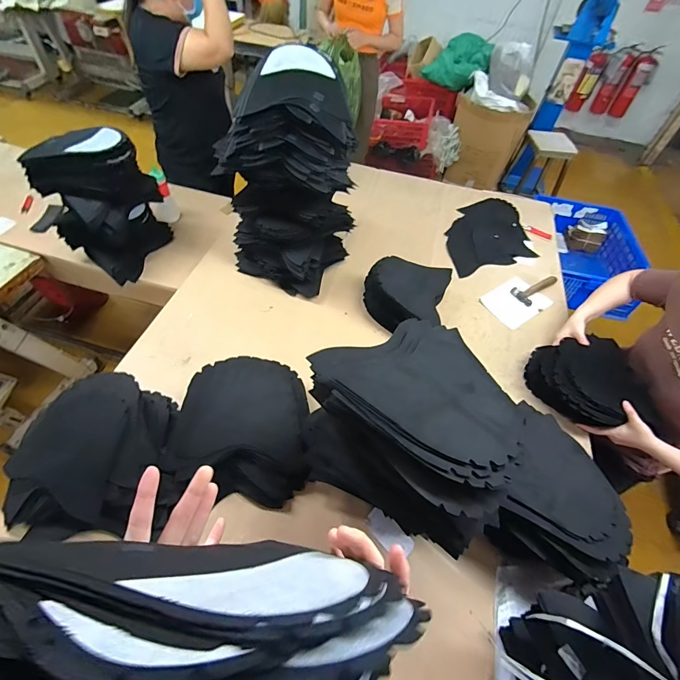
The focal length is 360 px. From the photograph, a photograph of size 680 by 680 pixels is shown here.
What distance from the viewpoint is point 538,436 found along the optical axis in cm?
71.6

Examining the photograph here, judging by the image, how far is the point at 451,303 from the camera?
113.0 centimetres

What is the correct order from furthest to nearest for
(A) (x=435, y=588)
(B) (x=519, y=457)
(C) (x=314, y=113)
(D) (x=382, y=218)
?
(D) (x=382, y=218)
(C) (x=314, y=113)
(A) (x=435, y=588)
(B) (x=519, y=457)

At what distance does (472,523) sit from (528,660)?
269 mm

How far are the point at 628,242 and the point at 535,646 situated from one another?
157.8 cm

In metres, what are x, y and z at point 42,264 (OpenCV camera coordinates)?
(-0.930, -0.237, 1.135)

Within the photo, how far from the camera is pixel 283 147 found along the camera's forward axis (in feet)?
2.726

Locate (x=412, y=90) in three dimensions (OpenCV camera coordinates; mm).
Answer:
(470, -1624, 2362)

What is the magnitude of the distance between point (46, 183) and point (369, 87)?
1582mm

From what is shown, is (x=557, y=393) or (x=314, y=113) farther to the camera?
(x=557, y=393)

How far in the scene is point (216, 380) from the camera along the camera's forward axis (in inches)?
30.07

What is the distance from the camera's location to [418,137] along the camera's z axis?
2.297 meters

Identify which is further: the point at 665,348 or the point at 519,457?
the point at 665,348

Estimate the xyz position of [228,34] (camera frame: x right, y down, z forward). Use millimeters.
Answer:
(-341, -931, 1106)

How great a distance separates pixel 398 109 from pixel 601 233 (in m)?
1.550

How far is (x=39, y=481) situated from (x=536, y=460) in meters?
0.907

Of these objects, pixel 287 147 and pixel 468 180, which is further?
pixel 468 180

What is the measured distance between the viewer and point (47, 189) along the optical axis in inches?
36.40

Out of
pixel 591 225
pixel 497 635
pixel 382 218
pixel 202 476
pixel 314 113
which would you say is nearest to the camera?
pixel 202 476

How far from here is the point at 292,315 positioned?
1.066 m

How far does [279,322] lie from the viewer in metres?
1.048

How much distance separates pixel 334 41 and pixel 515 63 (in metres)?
1.081

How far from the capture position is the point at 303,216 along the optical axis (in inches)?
37.41
